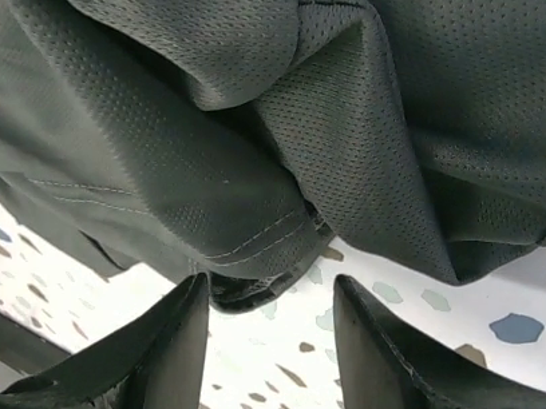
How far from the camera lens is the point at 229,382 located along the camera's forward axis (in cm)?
28.9

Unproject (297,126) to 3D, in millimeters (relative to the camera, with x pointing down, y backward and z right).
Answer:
(-16, -106, 5)

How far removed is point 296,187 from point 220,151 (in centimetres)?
2.4

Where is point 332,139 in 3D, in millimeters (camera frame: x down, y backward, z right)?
(-13, -105, 12)

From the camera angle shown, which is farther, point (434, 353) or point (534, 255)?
point (534, 255)

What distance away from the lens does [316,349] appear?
0.218 metres

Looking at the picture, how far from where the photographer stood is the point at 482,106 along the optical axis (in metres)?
0.097

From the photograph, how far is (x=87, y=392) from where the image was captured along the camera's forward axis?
6.8 centimetres

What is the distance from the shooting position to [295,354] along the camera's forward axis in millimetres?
230

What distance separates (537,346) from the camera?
15.1 centimetres

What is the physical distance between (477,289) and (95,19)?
12.0cm

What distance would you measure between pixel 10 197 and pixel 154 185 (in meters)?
0.167

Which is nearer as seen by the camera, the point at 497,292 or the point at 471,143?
the point at 471,143

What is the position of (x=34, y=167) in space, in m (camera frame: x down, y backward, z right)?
(-0.014, -0.195, -0.089)

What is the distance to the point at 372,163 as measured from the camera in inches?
4.12

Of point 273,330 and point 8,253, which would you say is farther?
point 8,253

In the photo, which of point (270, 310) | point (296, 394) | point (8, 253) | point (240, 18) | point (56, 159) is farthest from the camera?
point (8, 253)

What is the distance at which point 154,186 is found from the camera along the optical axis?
114mm

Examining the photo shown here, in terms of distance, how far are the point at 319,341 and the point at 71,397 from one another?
0.158 metres

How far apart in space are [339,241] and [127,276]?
0.467 feet

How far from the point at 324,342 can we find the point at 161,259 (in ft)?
0.240

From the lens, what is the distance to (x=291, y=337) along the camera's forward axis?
0.222 meters

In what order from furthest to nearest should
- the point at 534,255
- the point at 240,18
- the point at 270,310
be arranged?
the point at 270,310, the point at 534,255, the point at 240,18
